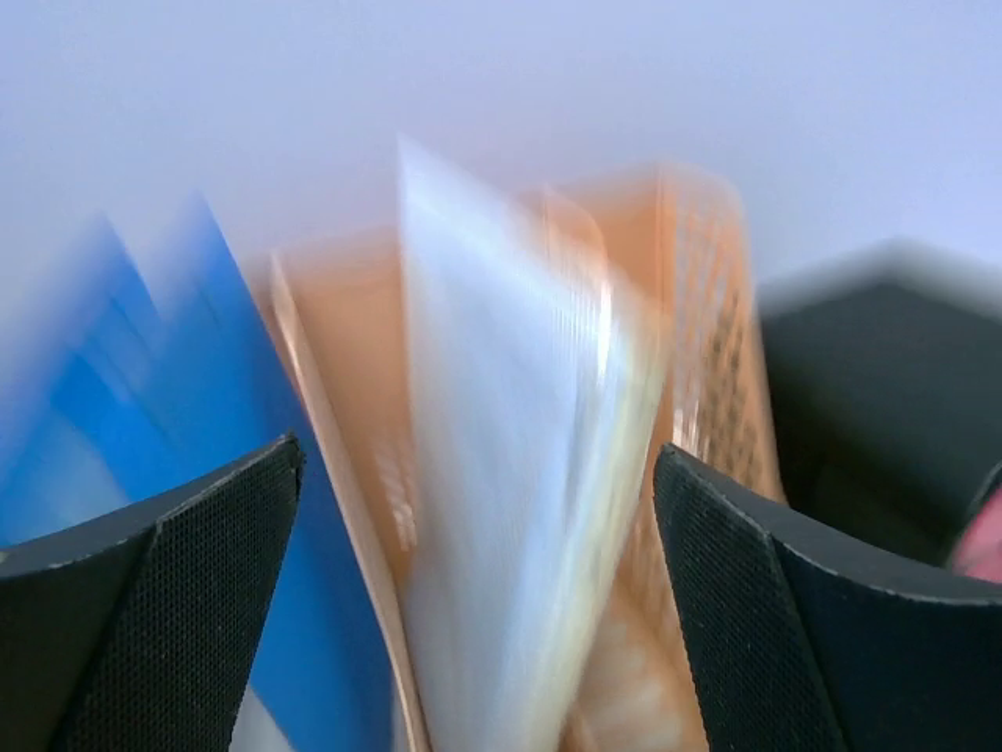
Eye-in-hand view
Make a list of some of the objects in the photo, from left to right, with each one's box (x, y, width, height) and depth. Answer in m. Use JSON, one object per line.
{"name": "brown cardboard box", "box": [271, 171, 510, 579], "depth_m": 0.394}
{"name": "black object", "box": [762, 269, 240, 295], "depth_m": 0.367}
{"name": "pink object", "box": [953, 489, 49, 94], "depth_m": 0.295}

